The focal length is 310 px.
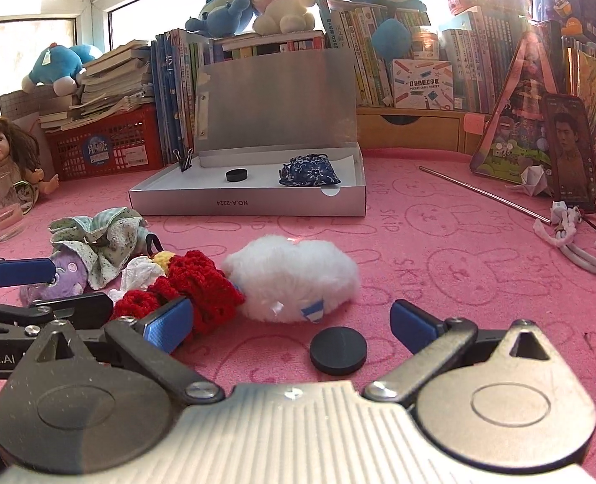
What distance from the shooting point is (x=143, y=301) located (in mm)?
161

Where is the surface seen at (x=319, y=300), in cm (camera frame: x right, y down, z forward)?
(1.3, 3.5, 18.2)

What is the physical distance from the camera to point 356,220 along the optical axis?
12.89 inches

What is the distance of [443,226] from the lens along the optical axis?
30.0 cm

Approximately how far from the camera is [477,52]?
1.446 feet

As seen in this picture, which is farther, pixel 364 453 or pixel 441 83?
pixel 441 83

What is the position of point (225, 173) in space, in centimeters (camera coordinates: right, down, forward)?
(-12.3, -11.4, 50.6)

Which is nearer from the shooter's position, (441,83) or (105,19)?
(441,83)

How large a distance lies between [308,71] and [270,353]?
50.2cm

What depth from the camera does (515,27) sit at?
1.330 ft

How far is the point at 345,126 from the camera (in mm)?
512

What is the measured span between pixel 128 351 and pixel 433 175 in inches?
18.62

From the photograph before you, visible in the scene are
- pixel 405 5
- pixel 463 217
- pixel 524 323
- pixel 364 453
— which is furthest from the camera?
pixel 405 5

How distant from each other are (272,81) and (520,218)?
0.474 m

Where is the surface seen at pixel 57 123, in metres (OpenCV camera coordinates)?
(-0.604, -0.287, 0.565)

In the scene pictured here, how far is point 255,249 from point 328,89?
1.389 feet

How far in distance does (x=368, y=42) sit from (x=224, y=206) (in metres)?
0.454

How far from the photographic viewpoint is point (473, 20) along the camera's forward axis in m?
0.415

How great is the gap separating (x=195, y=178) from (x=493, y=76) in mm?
602

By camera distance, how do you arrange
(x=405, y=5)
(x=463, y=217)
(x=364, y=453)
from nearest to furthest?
(x=364, y=453), (x=463, y=217), (x=405, y=5)

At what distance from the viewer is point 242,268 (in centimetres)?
18.8

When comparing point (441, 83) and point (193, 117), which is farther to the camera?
point (193, 117)

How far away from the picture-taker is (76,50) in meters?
0.549
